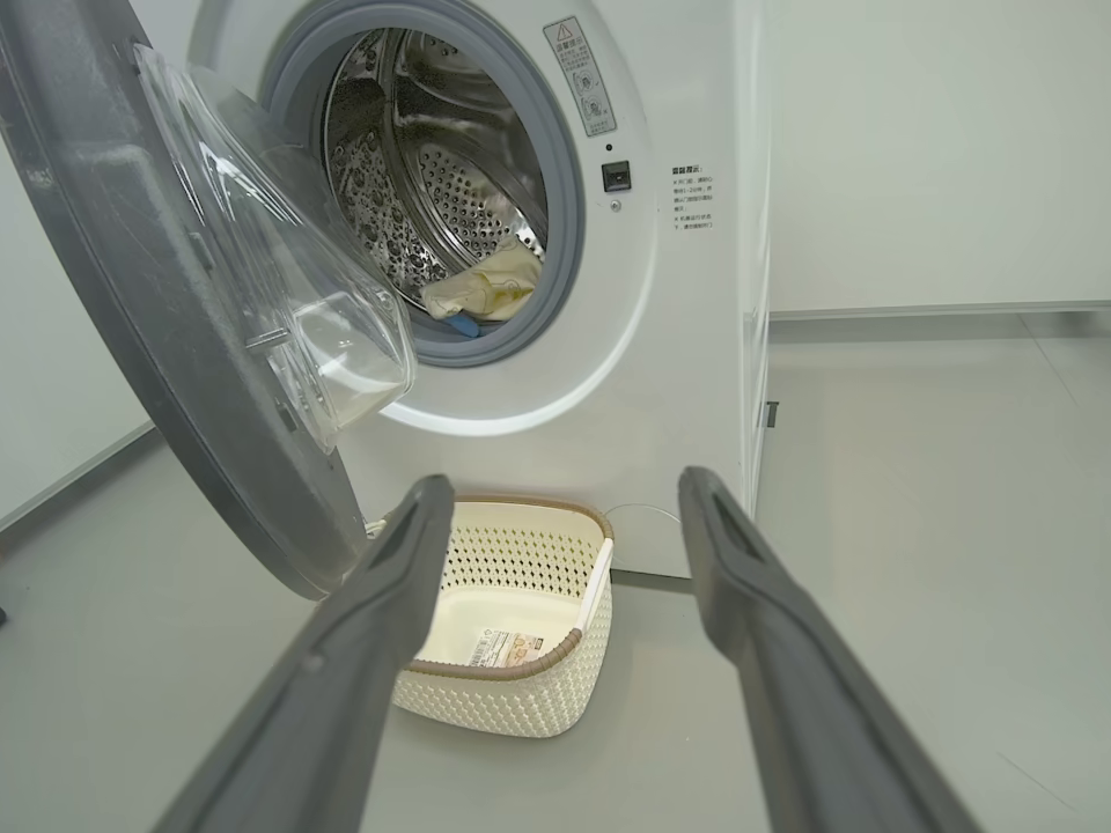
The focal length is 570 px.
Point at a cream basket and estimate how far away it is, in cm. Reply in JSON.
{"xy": [523, 695], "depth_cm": 45.3}
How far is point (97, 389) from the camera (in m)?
1.11
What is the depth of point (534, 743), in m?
0.52
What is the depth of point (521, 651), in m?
0.60
